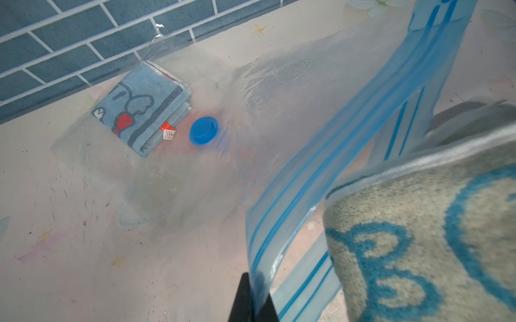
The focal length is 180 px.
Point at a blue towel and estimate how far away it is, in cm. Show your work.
Pixel: (142, 109)
Endpoints: (116, 135), (174, 76)
Size in pixels = √((174 - 116)² + (135 - 76)²) = 83 px
True size ≈ 14.7 cm
Distance from the camera = focal length × true size / size in pixels = 180 × 14.7 / 83 = 31.9 cm
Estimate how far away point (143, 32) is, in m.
0.340
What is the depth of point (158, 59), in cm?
37.0
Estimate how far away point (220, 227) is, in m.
0.265
